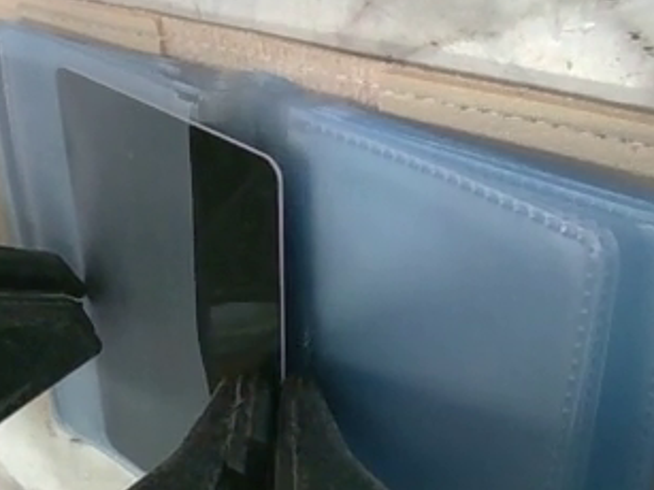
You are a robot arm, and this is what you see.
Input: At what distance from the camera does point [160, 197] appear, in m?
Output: 0.154
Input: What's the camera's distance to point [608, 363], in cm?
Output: 11.2
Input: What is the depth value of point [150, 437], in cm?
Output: 18.4
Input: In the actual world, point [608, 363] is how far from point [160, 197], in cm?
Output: 7.8
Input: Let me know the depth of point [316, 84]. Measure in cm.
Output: 13.4
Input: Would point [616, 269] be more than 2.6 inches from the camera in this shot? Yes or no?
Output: Yes
